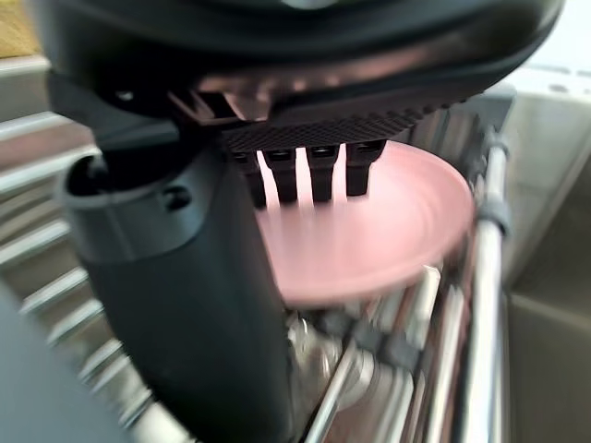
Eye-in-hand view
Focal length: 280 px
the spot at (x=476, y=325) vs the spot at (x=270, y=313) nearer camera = The spot at (x=270, y=313)
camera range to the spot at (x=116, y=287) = 4.9 cm
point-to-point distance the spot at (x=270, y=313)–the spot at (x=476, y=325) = 9.1 cm
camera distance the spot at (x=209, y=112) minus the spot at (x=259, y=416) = -2.0 cm
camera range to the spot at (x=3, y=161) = 16.8 cm
